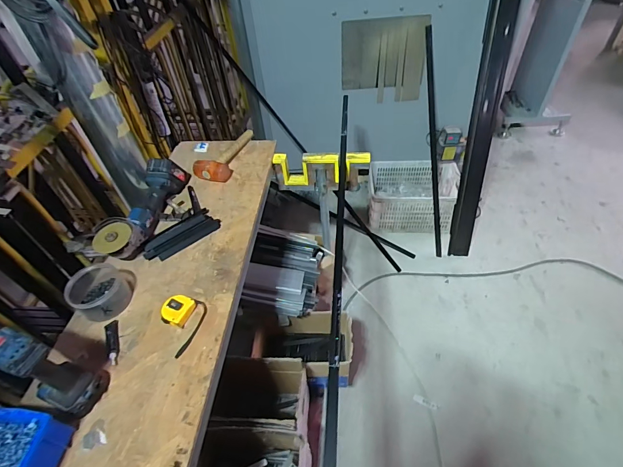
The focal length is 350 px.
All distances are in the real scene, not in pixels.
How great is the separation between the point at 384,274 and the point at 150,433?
1467 millimetres

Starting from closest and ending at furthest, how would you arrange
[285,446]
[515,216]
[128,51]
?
[285,446], [128,51], [515,216]

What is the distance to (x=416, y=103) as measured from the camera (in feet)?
6.323

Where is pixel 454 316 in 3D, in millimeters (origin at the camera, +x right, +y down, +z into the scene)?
(704, 408, 1726)

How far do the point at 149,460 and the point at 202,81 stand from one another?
2.018 metres

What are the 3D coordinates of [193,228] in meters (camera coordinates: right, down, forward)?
(-0.328, -0.015, 0.976)

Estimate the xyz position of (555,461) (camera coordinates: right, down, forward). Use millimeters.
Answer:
(918, 857, 1320)

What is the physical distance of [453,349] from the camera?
1595mm

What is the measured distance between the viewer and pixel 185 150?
127.7 cm

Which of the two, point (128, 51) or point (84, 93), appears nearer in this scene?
point (84, 93)

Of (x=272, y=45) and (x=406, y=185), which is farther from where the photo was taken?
(x=406, y=185)

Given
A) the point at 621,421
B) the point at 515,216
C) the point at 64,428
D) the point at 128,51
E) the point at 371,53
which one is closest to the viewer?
the point at 64,428

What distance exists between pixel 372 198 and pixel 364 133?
38.8 cm

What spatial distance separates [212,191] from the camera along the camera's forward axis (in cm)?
107.4

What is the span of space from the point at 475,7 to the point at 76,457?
7.127ft

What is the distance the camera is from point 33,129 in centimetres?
89.6

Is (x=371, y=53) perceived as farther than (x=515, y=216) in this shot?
No

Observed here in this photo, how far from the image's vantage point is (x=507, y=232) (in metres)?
2.096

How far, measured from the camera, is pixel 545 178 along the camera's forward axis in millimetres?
2386

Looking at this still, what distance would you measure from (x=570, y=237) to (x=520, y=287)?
51.4 cm

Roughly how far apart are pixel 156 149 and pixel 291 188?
2.164 feet

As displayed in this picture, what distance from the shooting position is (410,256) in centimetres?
200.1

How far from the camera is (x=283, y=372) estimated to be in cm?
115.9
